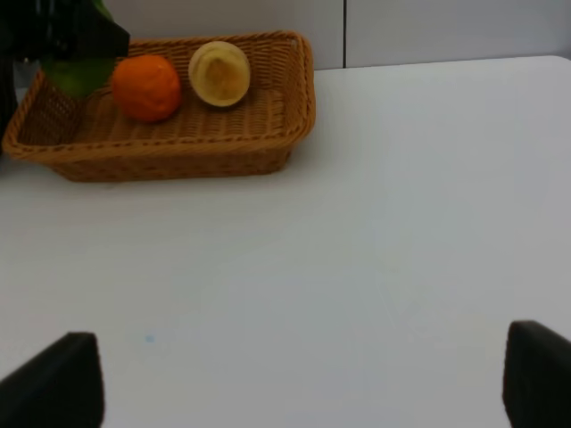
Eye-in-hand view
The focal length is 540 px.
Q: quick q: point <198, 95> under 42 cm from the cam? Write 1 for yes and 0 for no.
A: 0
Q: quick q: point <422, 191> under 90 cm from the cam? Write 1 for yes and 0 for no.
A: 1
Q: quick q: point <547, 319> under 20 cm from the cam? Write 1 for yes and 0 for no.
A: 0
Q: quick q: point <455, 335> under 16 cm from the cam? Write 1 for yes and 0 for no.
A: 0
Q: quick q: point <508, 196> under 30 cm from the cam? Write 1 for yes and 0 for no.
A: 0
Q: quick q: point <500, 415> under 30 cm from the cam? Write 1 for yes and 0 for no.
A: 0
